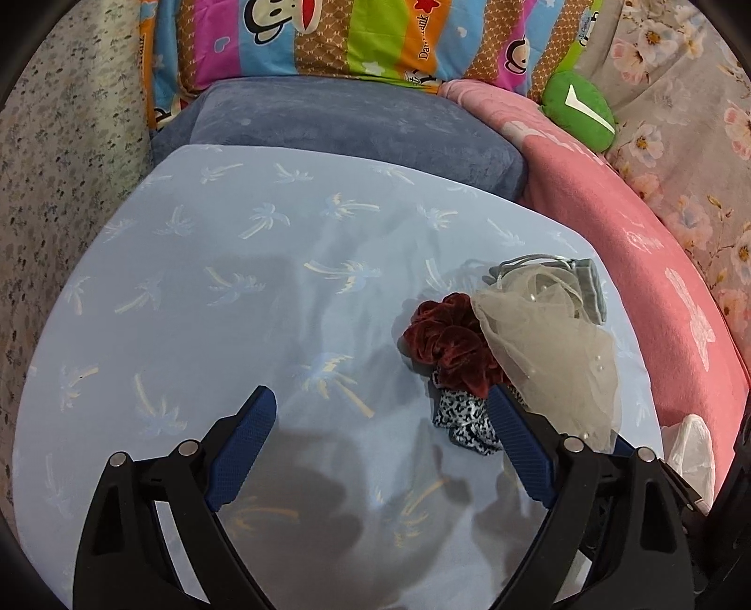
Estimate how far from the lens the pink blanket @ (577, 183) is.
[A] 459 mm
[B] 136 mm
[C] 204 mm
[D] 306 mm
[A]
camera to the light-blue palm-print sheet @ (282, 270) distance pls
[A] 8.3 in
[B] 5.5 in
[A]
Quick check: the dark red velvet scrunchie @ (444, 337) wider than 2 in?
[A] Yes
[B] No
[B]
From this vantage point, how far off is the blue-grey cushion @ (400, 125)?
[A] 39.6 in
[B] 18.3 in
[B]
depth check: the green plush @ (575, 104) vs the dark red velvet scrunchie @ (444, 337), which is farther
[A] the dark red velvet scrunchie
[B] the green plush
[B]
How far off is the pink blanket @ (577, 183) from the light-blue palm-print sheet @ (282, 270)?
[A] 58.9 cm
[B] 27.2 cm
[A]
